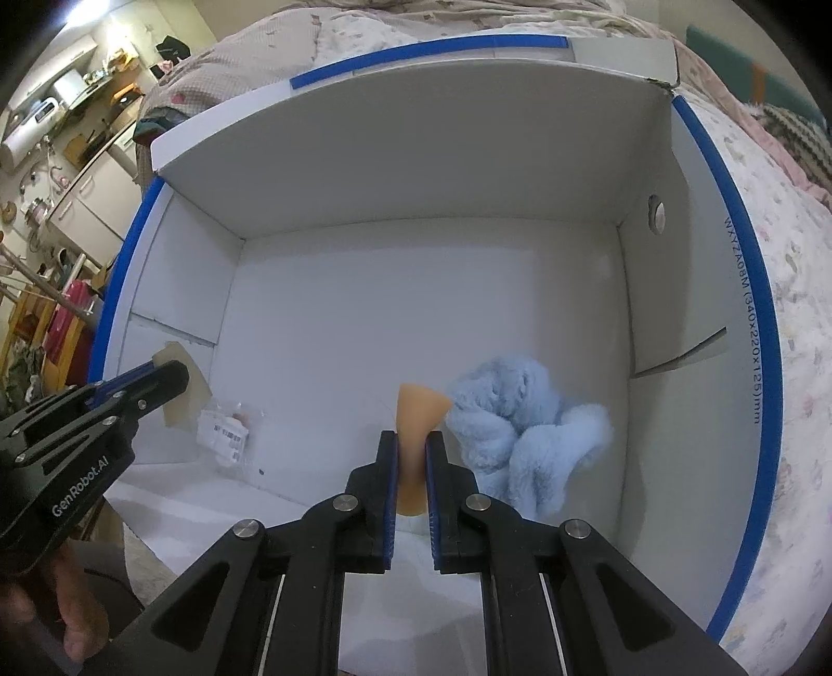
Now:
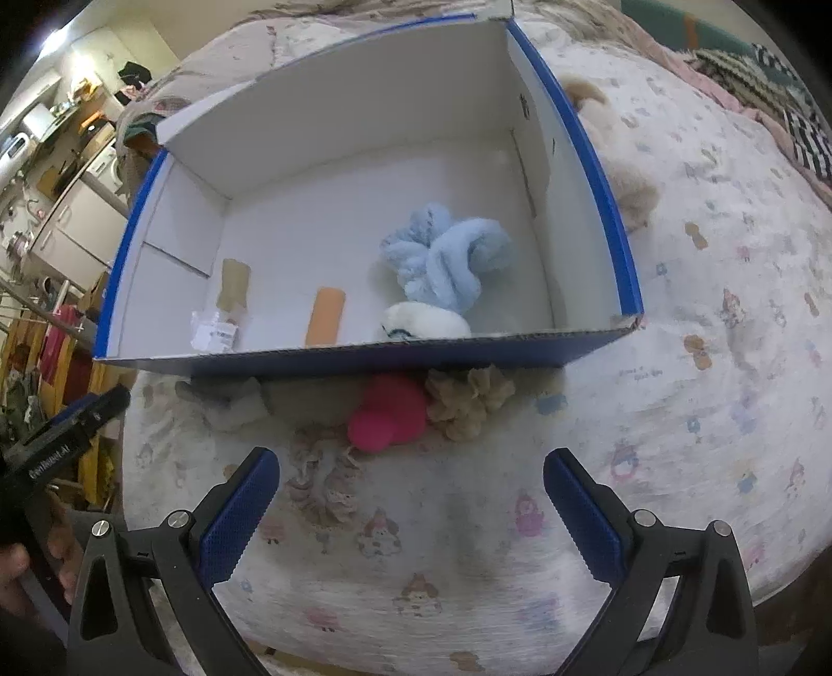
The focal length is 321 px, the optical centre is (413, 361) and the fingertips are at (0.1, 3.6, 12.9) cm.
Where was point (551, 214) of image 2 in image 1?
[665, 402]
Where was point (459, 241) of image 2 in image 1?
[564, 463]
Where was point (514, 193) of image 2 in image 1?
[614, 330]
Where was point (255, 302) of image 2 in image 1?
[271, 401]
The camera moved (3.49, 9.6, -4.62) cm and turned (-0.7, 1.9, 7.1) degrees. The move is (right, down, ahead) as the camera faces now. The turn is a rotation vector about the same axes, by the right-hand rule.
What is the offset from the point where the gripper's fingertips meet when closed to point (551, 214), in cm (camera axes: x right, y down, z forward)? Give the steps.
Same point in image 1: (665, 402)
Lens distortion: too large to triangulate
Depth by eye ≈ 16.9 cm
Right of the camera ≈ 8.5 cm
Down from the camera ≈ -9.0 cm
Offset = (right, down, depth) - fingertips = (8.5, -9.0, 16.9) - (0.1, 3.6, 12.9) = (8.4, -12.6, 4.0) cm
Would closing now pinch that exact spot? no
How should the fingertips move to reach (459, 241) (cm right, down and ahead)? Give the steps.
Same point in image 1: (564, 463)
Lens distortion: noticeable, but triangulation still works here
Without the rotation = (564, 463) rotated by (0.7, -1.9, -7.1) degrees = (562, 439)
Shift in y = 439 - 241 = 198 px
Pixels from centre = 439 - 361 = 78 px
Depth = (focal length × move down - pixels from centre × move ahead) / shift = (321 × 9.6 - 78 × (-4.62)) / 198 = (3081.6 - (-360.36)) / 198 = 3441.96 / 198 = 17.4 cm
Right of the camera ≈ 2.7 cm
Down from the camera ≈ -6.9 cm
Offset = (right, down, depth) - fingertips = (2.7, -6.9, 17.4) - (0.1, 3.6, 12.9) = (2.6, -10.5, 4.5) cm
Would closing now pinch that exact spot? no
